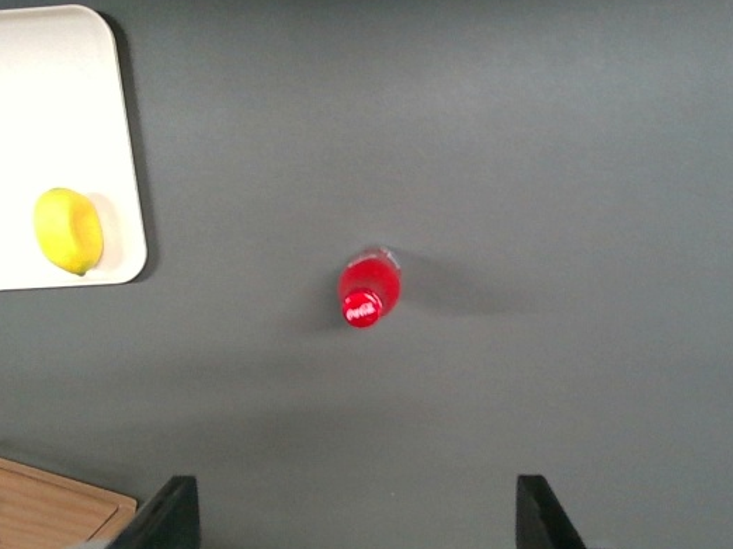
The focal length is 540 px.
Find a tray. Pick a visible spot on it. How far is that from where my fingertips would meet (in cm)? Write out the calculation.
Where the fingertips would meet: at (351, 485), depth ≈ 15.5 cm
Tray: at (16, 118), depth ≈ 52.9 cm
Forward = object depth - fingertip depth = 52.9 - 15.5 = 37.4 cm
Right of the fingertips ≈ -35.5 cm
Down from the fingertips ≈ -23.3 cm
Distance = √(forward² + right² + down²) = √(37.4² + (-35.5)² + (-23.3)²) = 56.6 cm
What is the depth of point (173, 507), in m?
0.127
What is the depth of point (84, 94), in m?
0.523
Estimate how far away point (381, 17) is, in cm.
50.3
